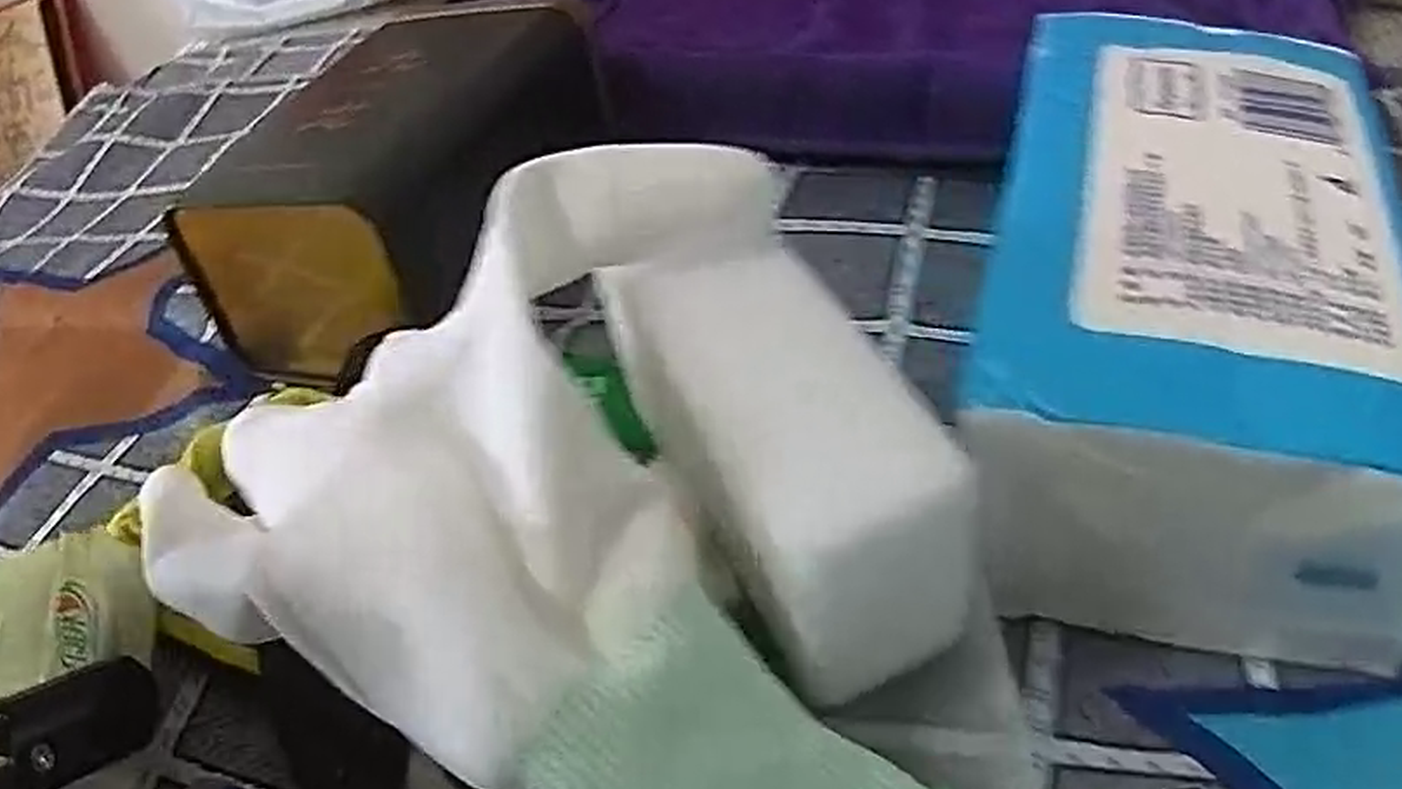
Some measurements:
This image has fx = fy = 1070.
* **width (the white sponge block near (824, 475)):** 1.4 inches
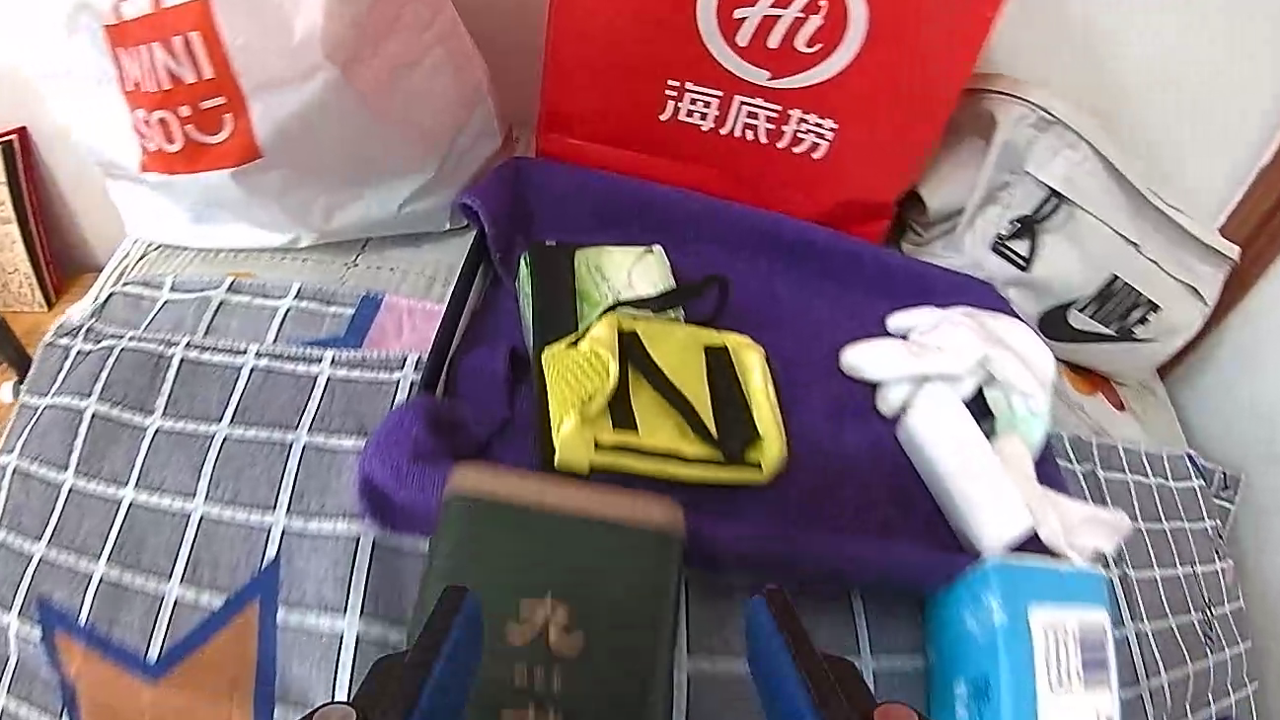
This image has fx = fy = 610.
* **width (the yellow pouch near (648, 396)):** 3.9 inches
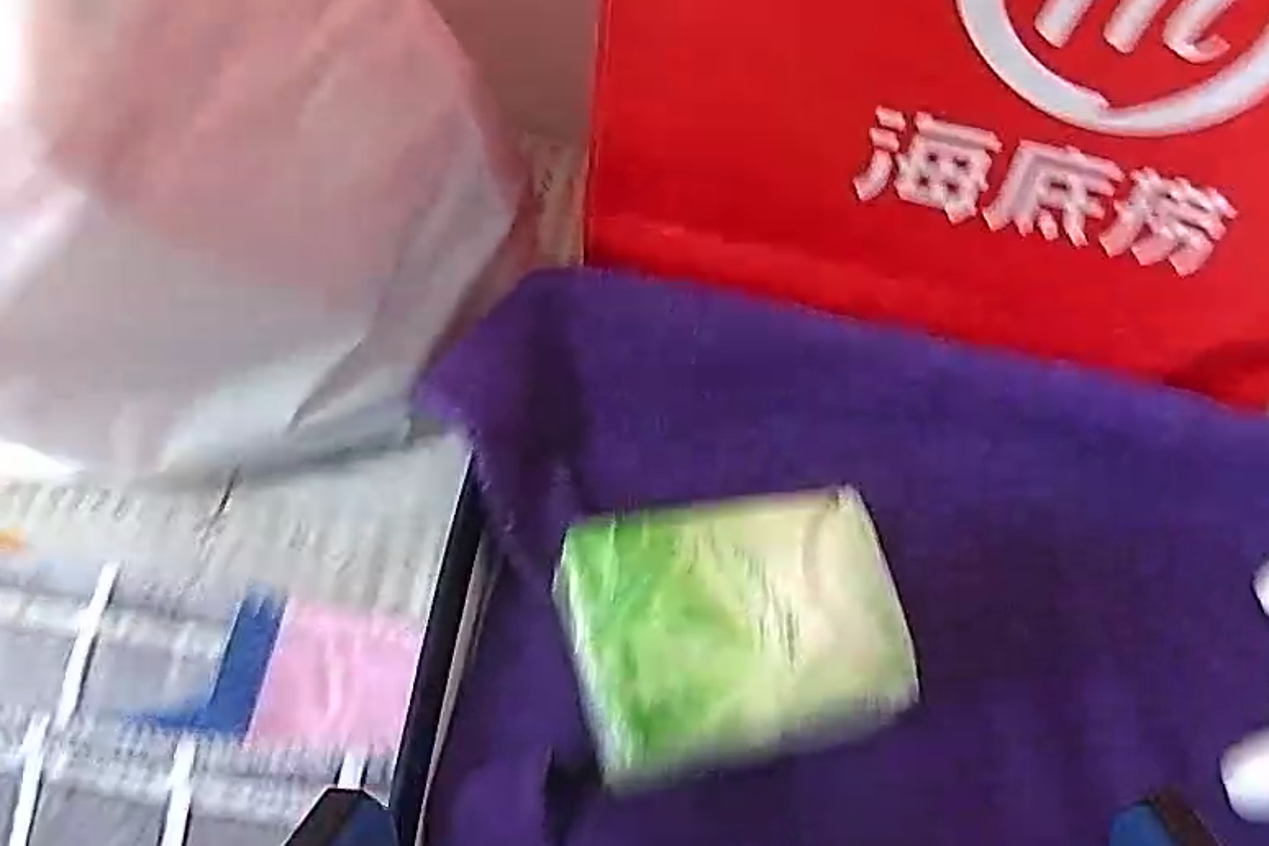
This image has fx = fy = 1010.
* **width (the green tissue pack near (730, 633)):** 3.0 inches
